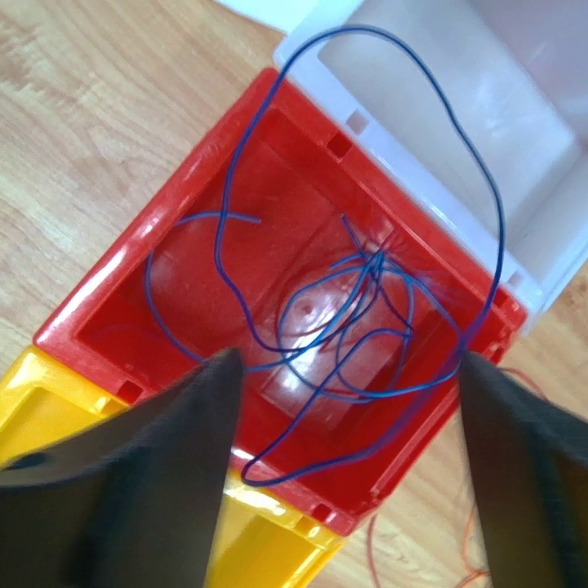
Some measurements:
**Question:** How far to the left or right of where the gripper is pointing is the yellow bin at pixel (274,545) in millimeters? Tell me briefly.
**Answer:** For the yellow bin at pixel (274,545): 40 mm to the left.

